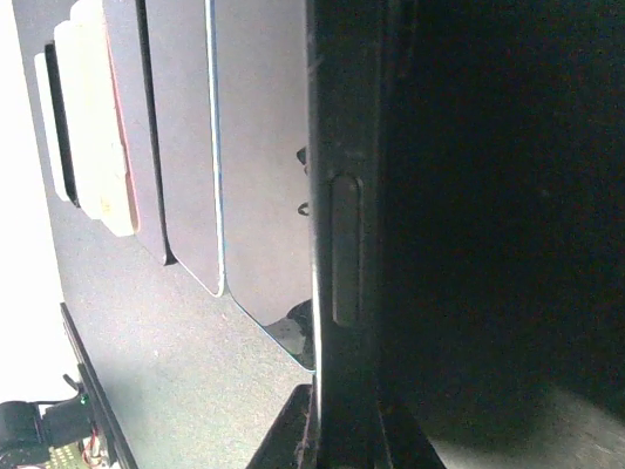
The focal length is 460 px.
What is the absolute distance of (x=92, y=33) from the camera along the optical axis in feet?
1.037

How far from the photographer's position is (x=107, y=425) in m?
0.640

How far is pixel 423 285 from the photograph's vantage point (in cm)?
11.0

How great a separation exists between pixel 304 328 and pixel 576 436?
8.3 cm

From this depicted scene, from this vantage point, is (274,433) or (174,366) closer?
(274,433)

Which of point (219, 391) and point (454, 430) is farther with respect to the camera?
point (219, 391)

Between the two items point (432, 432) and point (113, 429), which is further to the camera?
point (113, 429)

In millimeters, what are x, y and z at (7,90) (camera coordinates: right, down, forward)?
(-491, -231, 760)

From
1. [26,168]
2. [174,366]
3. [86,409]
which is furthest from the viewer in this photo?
[26,168]

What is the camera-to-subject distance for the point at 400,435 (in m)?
0.067

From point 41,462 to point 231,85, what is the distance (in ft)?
2.339

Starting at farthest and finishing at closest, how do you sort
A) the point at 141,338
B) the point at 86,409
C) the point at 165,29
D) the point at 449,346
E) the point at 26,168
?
1. the point at 26,168
2. the point at 86,409
3. the point at 141,338
4. the point at 165,29
5. the point at 449,346

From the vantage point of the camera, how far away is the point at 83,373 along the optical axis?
0.753 m

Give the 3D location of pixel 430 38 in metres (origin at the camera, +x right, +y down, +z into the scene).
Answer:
(0.025, -0.041, 0.097)

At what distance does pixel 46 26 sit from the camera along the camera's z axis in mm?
494

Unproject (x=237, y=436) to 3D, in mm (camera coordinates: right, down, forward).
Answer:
(-39, 106, 237)

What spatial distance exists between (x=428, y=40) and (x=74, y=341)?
0.879 metres

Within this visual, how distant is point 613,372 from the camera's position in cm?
7.6

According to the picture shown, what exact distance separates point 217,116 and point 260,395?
0.119 meters

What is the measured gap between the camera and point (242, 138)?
163 mm

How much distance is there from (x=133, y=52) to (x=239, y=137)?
0.118m

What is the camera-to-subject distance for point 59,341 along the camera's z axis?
3.128ft
